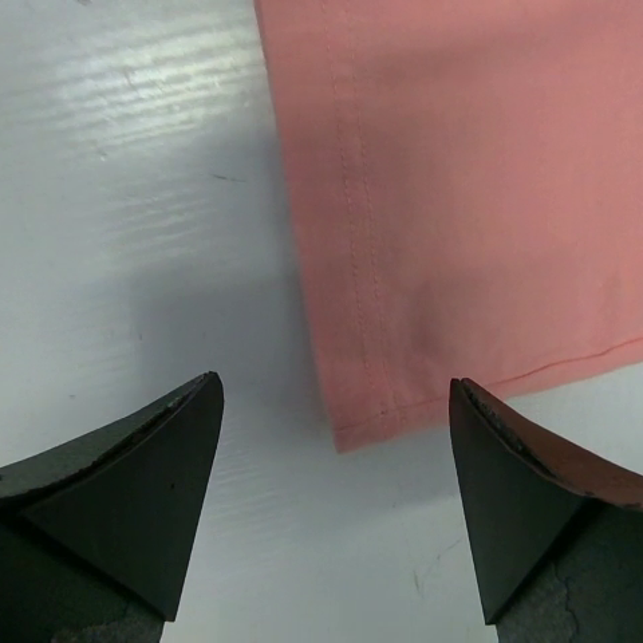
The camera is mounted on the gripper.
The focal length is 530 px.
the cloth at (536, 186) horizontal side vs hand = right
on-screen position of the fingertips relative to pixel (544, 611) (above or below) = above
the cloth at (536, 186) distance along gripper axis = 6.6 cm
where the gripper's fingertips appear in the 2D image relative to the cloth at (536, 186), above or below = below
